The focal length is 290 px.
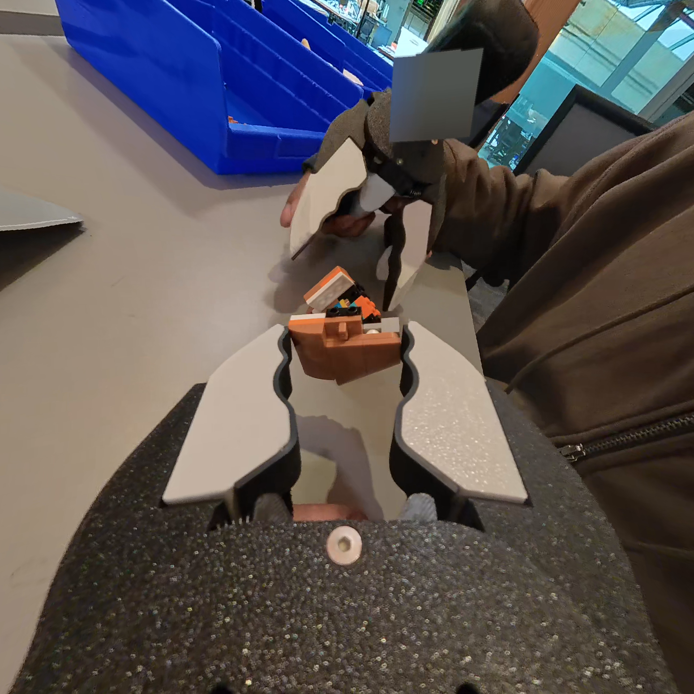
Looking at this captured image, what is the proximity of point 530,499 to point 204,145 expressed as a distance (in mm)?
371

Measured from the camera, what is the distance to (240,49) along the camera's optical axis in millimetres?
422

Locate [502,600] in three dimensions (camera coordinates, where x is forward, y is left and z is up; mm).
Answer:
(43, -23, -38)

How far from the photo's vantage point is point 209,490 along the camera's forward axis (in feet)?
0.20

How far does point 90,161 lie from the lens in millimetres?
237

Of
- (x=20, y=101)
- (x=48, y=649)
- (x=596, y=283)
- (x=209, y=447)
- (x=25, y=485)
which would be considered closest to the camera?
(x=48, y=649)

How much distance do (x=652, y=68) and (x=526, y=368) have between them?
204.62 inches

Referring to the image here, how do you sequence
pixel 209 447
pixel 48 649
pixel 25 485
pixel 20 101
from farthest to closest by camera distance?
pixel 20 101 > pixel 25 485 > pixel 209 447 > pixel 48 649

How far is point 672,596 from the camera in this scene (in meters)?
0.12

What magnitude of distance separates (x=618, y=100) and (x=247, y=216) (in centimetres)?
522.6

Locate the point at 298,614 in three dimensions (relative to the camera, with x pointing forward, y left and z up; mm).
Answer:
(42, 7, -39)

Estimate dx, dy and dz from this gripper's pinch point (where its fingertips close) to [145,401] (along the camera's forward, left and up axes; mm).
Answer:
(3, 101, -37)

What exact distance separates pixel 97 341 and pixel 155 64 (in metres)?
0.29

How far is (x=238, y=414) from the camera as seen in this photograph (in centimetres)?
8.0

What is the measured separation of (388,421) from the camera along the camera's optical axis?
0.20 meters

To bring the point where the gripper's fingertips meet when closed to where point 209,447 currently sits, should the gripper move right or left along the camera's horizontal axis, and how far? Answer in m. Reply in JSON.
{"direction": "left", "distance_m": 0.033}

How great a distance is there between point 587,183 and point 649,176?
88 mm

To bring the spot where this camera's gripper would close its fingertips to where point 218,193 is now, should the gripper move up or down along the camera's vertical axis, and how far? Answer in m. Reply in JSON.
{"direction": "up", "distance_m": 0.141}

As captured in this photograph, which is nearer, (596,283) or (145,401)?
(145,401)

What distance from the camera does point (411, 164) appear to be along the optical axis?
22.1 cm

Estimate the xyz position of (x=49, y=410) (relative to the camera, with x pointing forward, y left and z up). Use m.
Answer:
(0.129, 0.132, -0.028)

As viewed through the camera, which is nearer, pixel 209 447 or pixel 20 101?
pixel 209 447

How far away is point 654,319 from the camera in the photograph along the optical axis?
0.575 ft

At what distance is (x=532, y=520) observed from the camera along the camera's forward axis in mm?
57

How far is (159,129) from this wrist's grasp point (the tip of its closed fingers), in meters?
0.34

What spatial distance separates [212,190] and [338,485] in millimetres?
288

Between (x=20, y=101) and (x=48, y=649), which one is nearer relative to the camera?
(x=48, y=649)
